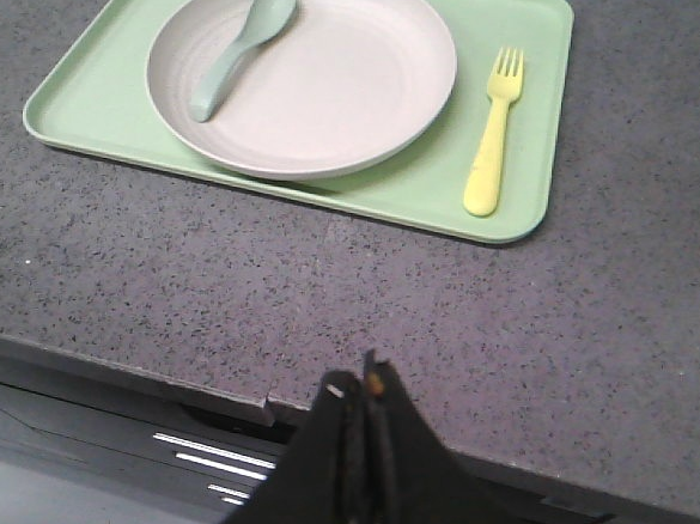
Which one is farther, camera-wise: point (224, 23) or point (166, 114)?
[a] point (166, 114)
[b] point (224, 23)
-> [b]
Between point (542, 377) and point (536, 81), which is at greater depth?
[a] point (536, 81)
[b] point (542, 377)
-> [a]
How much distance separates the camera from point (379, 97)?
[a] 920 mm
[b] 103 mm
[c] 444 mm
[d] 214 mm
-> [c]
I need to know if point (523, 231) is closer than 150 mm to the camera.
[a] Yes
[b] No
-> [b]
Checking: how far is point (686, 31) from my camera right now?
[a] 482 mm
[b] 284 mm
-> [a]
